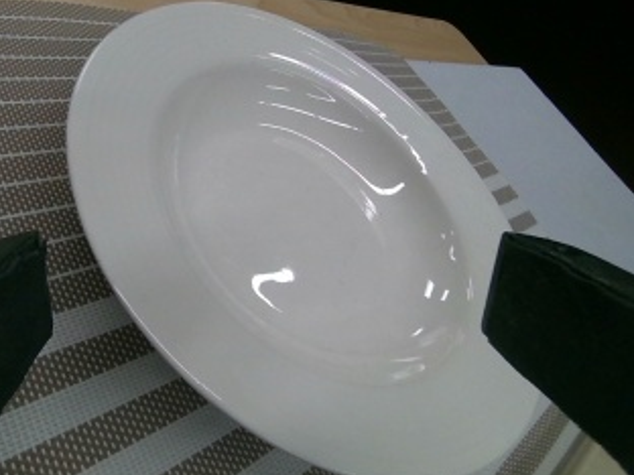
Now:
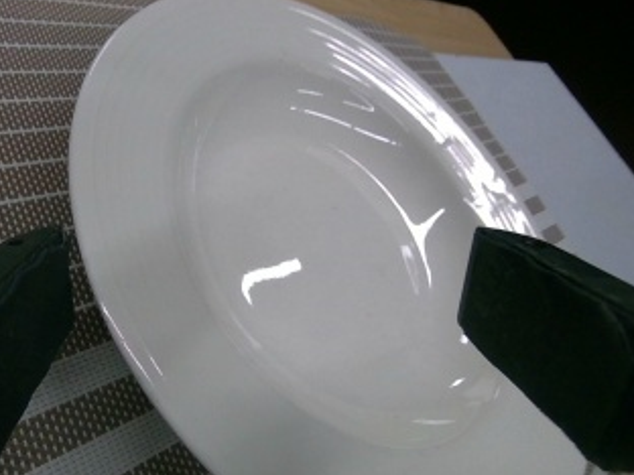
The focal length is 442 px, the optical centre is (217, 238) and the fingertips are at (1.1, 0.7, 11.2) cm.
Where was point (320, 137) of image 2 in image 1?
[288, 127]
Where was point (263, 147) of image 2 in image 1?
[236, 138]
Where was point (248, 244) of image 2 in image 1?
[237, 234]
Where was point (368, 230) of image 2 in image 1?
[338, 207]
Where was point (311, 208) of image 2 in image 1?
[285, 190]
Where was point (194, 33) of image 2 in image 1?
[169, 41]
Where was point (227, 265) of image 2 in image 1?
[220, 255]
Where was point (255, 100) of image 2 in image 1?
[225, 96]
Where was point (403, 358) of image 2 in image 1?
[375, 311]
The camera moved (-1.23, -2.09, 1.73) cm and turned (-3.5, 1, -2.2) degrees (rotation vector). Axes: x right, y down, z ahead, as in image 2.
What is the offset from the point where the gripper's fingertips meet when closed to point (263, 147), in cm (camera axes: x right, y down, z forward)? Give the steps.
Same point in image 1: (236, 138)
Lens distortion: small
Corrected for the turn = (236, 138) rotated by (3.5, -1, 2.2) degrees = (233, 110)
Disparity in y = 110 - 147 = -37 px
Pixels from centre = 110 - 238 = -128 px
Depth = (focal length · move down - pixels from centre · move ahead) / disparity = (442 · (-2.09) - (-128) · 1.73) / (-37) = (-923.78 - (-221.44)) / (-37) = -702.34 / (-37) = 19.0 cm
Right of the camera = (x - centre x) · depth / focal length = (263 - 217) · 19.0 / 442 = 2.0 cm
Down from the camera = (y - centre y) · depth / focal length = (147 - 238) · 19.0 / 442 = -3.9 cm
From the fingertips = (right, down, depth) - fingertips = (2.0, -3.9, 19.0) - (1.1, 0.7, 11.2) = (0.9, -4.6, 7.8) cm
Between the fingers? no
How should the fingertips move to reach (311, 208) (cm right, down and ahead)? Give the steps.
Same point in image 1: (285, 190)
Lens distortion: small
Corrected for the turn = (285, 190) rotated by (3.5, -1, 2.2) degrees = (280, 165)
Disparity in y = 165 - 208 = -43 px
Pixels from centre = 165 - 238 = -73 px
Depth = (focal length · move down - pixels from centre · move ahead) / disparity = (442 · (-2.09) - (-73) · 1.73) / (-43) = (-923.78 - (-126.29)) / (-43) = -797.49 / (-43) = 18.5 cm
Right of the camera = (x - centre x) · depth / focal length = (311 - 217) · 18.5 / 442 = 3.9 cm
Down from the camera = (y - centre y) · depth / focal length = (208 - 238) · 18.5 / 442 = -1.3 cm
From the fingertips = (right, down, depth) - fingertips = (3.9, -1.3, 18.5) - (1.1, 0.7, 11.2) = (2.8, -2.0, 7.3) cm
Between the fingers? no
